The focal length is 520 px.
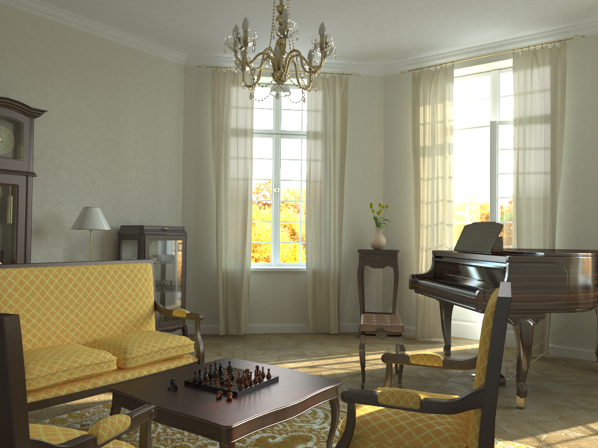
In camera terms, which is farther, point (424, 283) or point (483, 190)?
point (483, 190)

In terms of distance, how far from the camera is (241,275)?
21.4ft

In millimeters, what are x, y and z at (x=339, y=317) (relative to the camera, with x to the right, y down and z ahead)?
(525, 1222, 6797)

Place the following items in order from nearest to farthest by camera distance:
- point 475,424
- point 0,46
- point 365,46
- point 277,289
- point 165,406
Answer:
point 475,424, point 165,406, point 0,46, point 365,46, point 277,289

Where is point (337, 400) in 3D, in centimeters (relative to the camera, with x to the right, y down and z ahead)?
(21, 96, 282)

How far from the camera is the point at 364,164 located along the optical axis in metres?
7.04

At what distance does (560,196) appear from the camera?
572 cm

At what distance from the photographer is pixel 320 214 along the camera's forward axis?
6.77 metres

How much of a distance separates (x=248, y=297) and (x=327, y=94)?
283 centimetres

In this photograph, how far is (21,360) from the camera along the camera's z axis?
130 centimetres

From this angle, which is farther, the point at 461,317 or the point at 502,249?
the point at 461,317

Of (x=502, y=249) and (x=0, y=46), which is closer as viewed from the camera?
(x=502, y=249)

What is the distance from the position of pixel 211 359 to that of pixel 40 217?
227cm

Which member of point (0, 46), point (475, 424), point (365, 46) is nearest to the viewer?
point (475, 424)

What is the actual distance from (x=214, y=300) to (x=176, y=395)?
13.9ft

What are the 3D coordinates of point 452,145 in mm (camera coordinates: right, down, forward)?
(1874, -956, 6306)

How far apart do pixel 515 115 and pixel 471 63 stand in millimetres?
952

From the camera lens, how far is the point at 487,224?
4.56 metres

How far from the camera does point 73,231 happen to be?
18.2 feet

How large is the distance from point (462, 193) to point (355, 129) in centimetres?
165

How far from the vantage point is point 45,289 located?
3.38 m

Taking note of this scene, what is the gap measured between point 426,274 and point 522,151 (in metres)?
1.84

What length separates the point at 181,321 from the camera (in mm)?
6014
